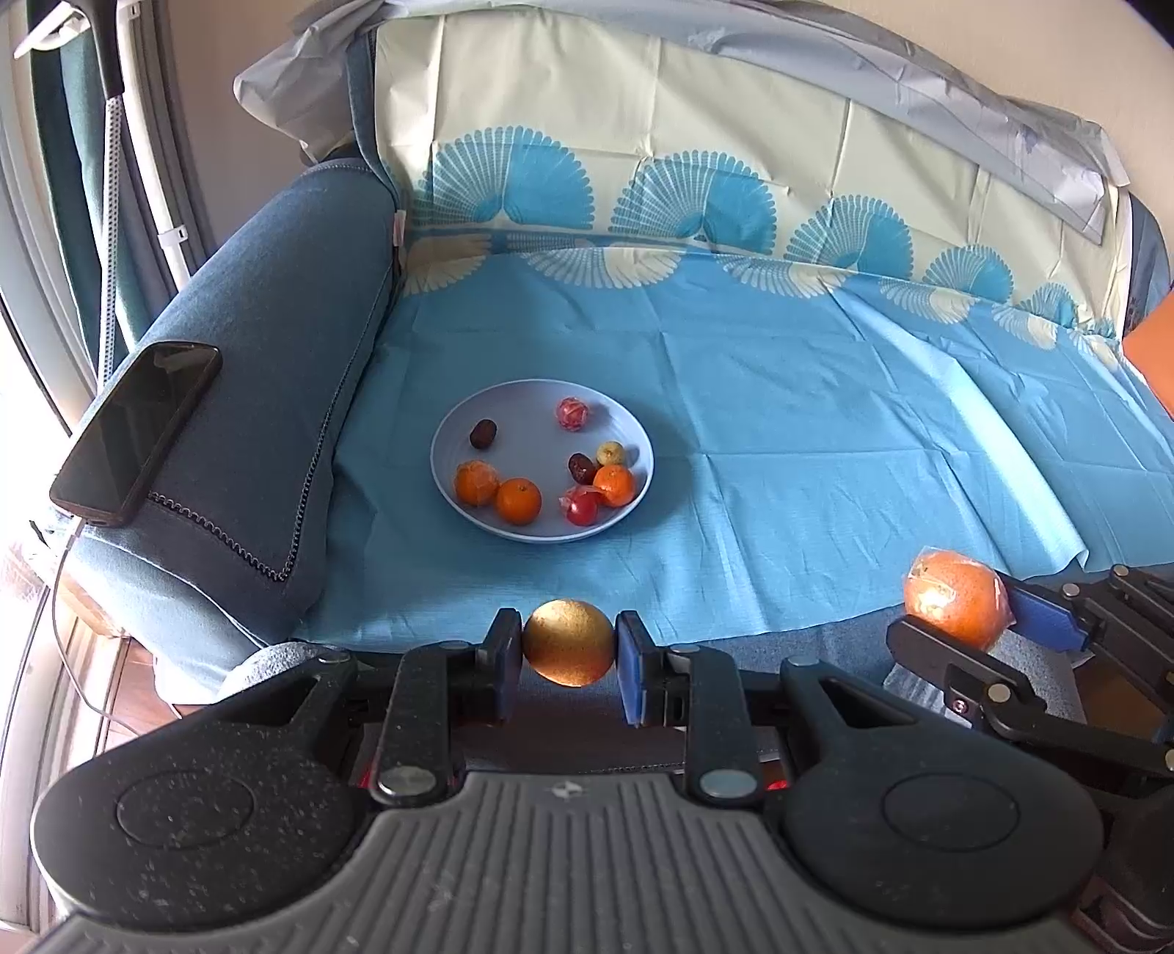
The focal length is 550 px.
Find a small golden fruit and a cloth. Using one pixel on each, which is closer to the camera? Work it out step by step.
Small golden fruit: at (570, 642), depth ≈ 12.8 cm
Cloth: at (808, 440), depth ≈ 54.9 cm
Compare the depths: 12.8 < 54.9
Answer: small golden fruit
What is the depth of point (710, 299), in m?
0.720
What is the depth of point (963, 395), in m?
0.608
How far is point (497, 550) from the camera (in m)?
0.431
